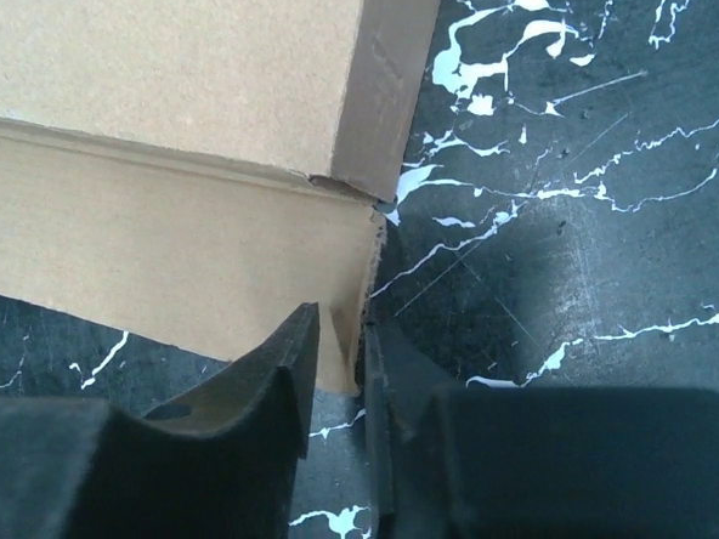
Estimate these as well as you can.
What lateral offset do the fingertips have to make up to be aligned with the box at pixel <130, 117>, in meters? Approximately 0.044 meters left.
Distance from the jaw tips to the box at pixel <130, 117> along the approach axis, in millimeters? That'd be 17 millimeters.
